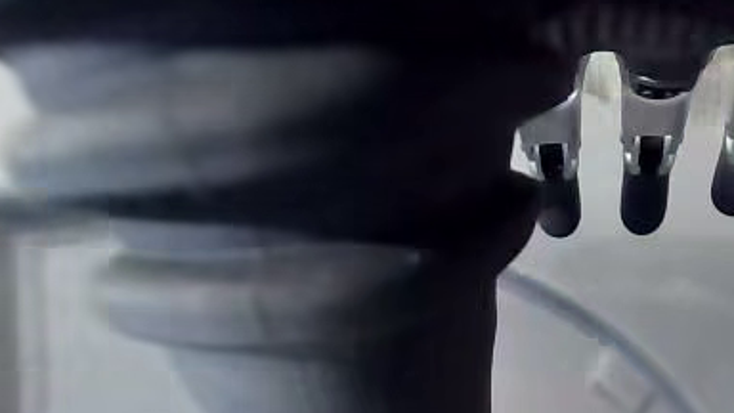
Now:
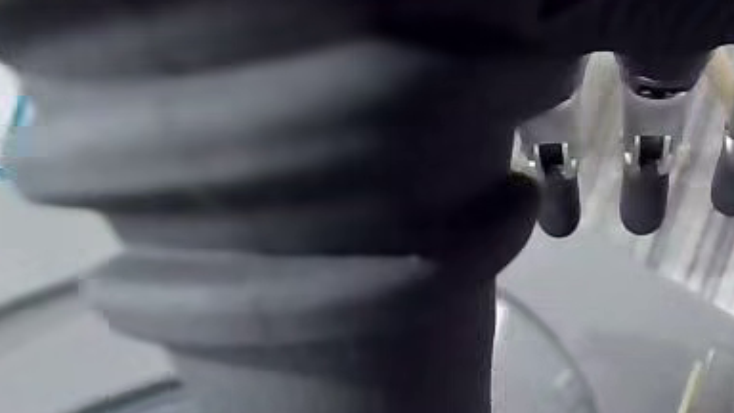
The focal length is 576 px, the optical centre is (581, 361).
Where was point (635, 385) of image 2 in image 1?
out of view
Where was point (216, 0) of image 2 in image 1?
on the gripper
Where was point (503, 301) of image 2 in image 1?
hidden
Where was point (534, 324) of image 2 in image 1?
hidden
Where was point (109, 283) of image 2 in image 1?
on the gripper
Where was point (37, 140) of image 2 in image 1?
on the gripper
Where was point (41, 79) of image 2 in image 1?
on the gripper
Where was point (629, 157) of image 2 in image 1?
on the gripper
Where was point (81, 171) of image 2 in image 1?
on the gripper
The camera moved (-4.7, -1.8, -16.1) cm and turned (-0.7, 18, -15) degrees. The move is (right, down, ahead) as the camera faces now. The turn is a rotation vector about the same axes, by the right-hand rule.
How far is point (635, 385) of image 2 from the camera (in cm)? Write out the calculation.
In image 1: out of view, so can't triangulate
Depth ≈ 43.0 cm
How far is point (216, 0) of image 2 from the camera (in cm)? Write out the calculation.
In image 1: it moves with the camera, so can't triangulate
Depth ≈ 3.8 cm
